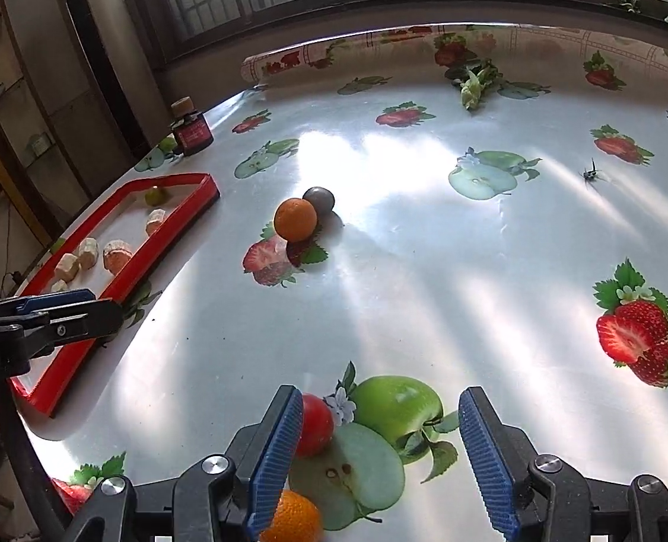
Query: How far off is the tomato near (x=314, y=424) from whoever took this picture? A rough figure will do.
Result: I'd say 6 inches.
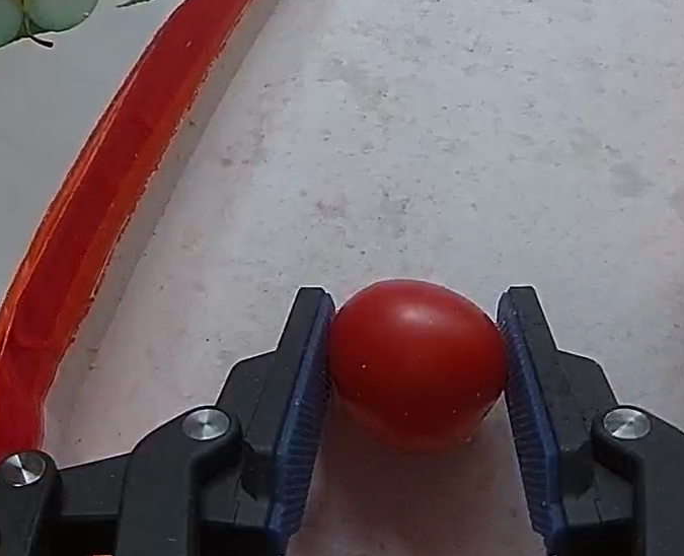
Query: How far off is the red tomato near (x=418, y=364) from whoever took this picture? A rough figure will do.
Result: I'd say 4 inches.
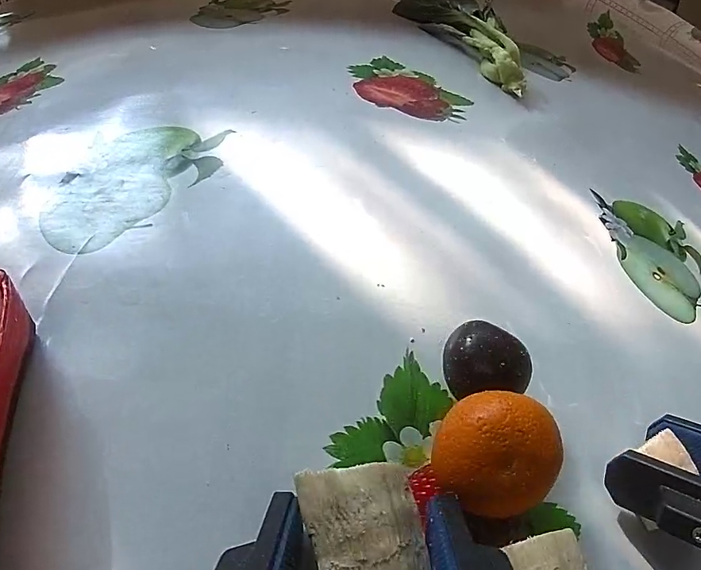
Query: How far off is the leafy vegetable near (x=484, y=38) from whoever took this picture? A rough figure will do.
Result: I'd say 14 inches.
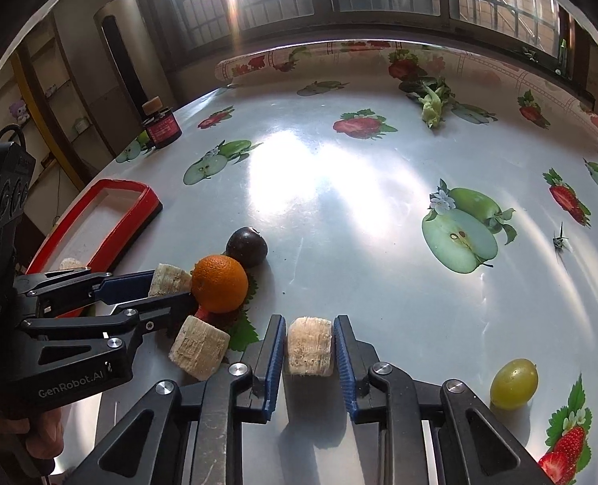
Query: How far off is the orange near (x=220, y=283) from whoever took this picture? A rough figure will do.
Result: I'd say 5 inches.
